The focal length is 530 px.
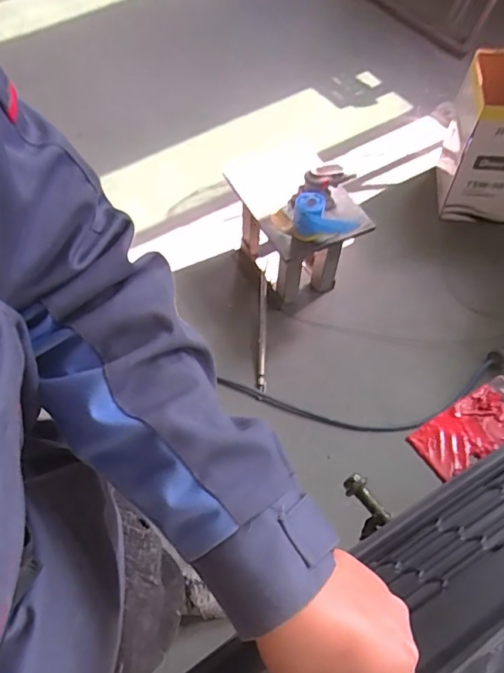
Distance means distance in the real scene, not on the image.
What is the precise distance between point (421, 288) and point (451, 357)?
0.240 m

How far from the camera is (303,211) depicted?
129.0 cm

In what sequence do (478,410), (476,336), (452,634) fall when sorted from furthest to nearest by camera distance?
(476,336), (478,410), (452,634)

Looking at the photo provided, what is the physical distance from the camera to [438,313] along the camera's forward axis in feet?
5.023

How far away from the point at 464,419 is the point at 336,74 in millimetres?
1994

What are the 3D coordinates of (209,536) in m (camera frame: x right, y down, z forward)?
(-0.022, 0.102, 0.256)

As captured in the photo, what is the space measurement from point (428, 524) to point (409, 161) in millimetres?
1618

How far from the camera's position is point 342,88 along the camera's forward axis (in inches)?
85.39

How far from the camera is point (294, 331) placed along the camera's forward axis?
1534mm

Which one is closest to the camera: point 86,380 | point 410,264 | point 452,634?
point 86,380

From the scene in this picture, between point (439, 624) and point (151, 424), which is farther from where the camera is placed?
point (439, 624)

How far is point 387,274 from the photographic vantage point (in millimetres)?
1614

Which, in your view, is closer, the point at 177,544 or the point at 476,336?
the point at 177,544

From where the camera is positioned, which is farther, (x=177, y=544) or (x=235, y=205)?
(x=235, y=205)

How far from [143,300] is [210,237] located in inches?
61.31

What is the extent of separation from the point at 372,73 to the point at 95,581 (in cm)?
213.8

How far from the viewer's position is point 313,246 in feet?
4.502

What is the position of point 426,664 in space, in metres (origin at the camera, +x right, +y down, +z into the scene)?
(0.107, 0.200, 0.299)

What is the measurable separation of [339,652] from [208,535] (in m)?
0.086

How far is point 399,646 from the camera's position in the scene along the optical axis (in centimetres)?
25.0

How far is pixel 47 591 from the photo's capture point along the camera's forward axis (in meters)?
0.264

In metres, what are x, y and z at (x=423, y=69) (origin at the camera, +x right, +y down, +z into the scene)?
(0.600, -0.924, 2.048)

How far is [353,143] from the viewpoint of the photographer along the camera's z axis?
200.2cm
